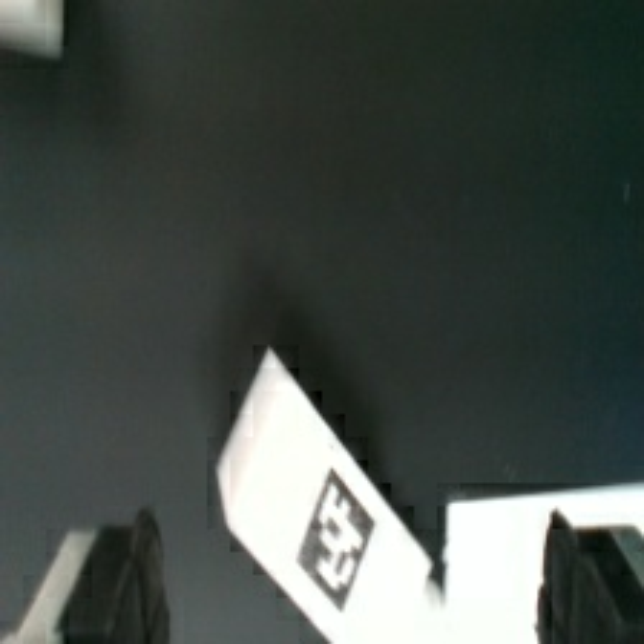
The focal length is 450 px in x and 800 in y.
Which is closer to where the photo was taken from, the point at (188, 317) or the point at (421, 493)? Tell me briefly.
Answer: Should be the point at (188, 317).
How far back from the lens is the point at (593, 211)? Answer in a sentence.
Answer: It's about 20.8 cm away.
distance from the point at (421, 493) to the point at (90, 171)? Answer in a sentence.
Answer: The distance is about 13.8 cm.
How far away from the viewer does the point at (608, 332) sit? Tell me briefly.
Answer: Roughly 21.5 cm.
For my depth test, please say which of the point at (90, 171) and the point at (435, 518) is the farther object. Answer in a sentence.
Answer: The point at (435, 518) is further away.
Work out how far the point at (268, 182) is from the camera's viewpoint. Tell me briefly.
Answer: Close to 15.9 cm.
